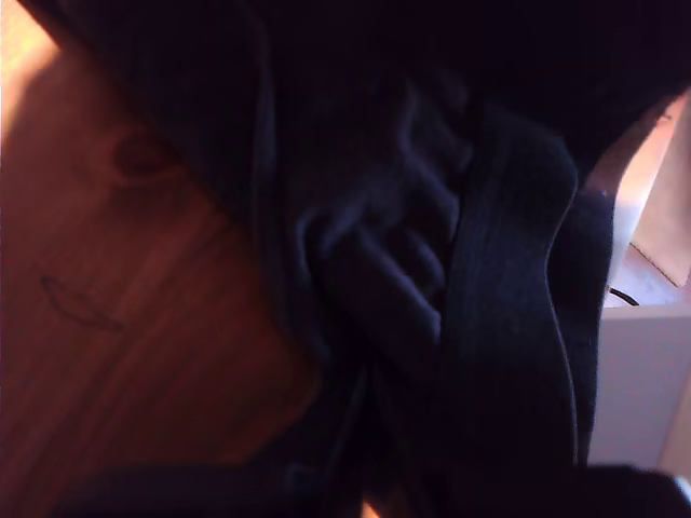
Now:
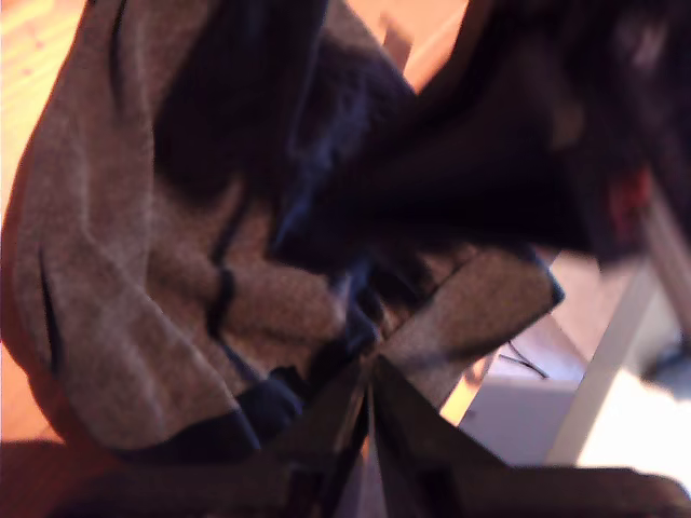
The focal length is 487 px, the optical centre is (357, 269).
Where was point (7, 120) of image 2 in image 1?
out of view
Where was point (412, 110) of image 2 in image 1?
moved
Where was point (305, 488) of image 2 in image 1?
on the gripper
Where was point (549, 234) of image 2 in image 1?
moved
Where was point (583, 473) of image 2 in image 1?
on the gripper
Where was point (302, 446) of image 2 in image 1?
on the gripper
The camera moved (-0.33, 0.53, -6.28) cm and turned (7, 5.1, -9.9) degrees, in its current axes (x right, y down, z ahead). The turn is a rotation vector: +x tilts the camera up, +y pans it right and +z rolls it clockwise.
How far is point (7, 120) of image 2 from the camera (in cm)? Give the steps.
Same point in image 1: out of view, so can't triangulate
Depth ≈ 14.3 cm
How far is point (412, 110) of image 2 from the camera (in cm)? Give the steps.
Same point in image 1: it moved, so can't triangulate
Depth ≈ 14.1 cm
